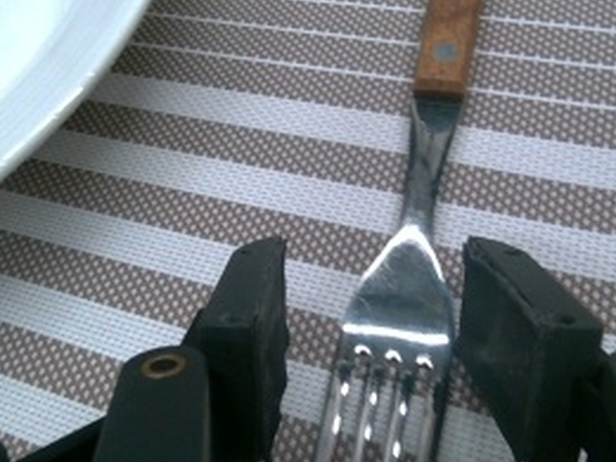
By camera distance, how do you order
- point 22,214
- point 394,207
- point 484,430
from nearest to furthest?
point 484,430
point 394,207
point 22,214

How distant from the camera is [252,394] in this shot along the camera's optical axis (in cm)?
7.1

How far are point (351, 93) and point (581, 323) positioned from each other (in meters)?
0.09

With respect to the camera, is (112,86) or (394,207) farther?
(112,86)

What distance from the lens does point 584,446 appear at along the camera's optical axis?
0.07m

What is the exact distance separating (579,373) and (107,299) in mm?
105

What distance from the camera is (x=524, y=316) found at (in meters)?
0.07

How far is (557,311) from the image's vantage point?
6.8 centimetres

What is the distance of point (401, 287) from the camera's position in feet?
0.36

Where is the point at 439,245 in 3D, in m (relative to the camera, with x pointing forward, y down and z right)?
(0.118, 0.003, 0.030)

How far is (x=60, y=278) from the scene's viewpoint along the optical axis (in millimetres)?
133

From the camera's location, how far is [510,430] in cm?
7.4

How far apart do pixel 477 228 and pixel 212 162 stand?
0.07 meters

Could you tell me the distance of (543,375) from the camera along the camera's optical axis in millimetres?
67

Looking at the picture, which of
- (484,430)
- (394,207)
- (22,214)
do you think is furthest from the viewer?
(22,214)

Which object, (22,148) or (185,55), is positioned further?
(185,55)

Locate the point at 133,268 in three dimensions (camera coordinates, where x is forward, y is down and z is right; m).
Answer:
(0.130, 0.010, -0.043)

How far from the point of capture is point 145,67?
0.526ft

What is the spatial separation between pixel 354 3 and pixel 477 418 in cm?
12.1

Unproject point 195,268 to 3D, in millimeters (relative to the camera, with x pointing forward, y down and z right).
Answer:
(127, 9, -27)

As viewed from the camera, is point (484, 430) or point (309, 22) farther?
point (309, 22)

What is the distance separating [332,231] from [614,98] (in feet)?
0.26
